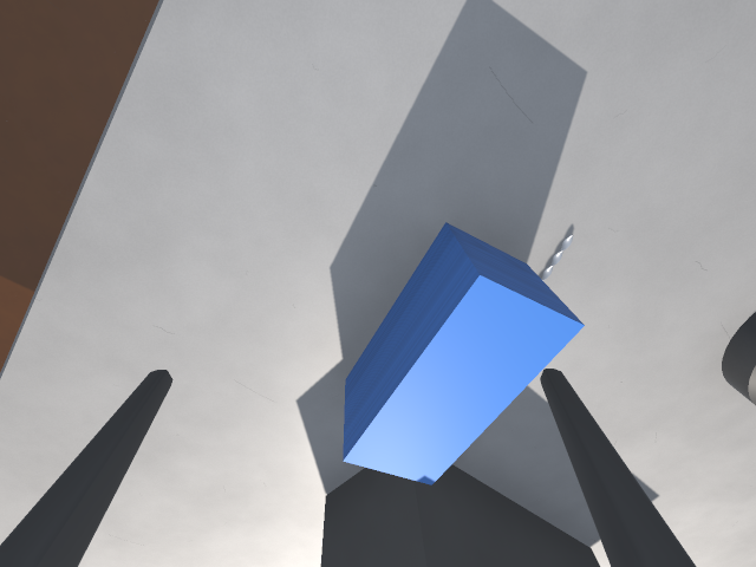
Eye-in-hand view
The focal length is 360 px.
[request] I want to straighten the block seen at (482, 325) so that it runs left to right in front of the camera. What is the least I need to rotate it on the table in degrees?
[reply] approx. 62°
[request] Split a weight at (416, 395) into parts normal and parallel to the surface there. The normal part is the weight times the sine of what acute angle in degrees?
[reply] approx. 90°
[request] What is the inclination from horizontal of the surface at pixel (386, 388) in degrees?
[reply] approx. 90°
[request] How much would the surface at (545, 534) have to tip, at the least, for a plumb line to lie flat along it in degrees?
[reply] approx. 0°
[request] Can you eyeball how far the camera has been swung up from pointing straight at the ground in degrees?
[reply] approx. 30°
